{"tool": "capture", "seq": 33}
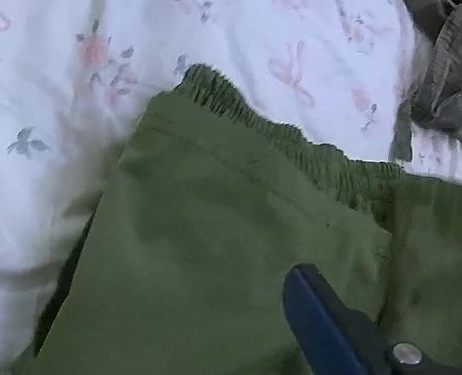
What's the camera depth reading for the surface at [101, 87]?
8.9 inches
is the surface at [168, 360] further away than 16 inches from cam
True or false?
false
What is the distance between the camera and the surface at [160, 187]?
7.5 inches
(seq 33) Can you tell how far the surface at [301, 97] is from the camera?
12.6 inches
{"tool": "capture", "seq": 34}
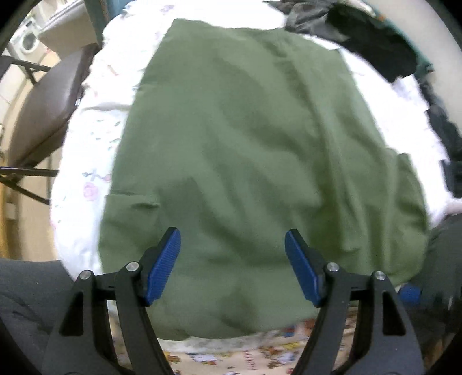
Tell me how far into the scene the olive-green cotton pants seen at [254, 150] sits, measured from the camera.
7.0 inches
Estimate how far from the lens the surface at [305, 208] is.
6.6 inches
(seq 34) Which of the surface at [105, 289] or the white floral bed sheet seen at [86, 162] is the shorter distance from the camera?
the surface at [105, 289]
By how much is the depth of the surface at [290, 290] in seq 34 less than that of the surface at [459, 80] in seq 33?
10.6 inches
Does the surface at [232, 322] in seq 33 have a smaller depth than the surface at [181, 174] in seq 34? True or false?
false
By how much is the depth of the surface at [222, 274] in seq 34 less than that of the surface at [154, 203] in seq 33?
1.6 inches
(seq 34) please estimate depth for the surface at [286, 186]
6.6 inches
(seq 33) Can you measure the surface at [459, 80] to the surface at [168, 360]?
16.5 inches
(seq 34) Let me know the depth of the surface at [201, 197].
6.2 inches
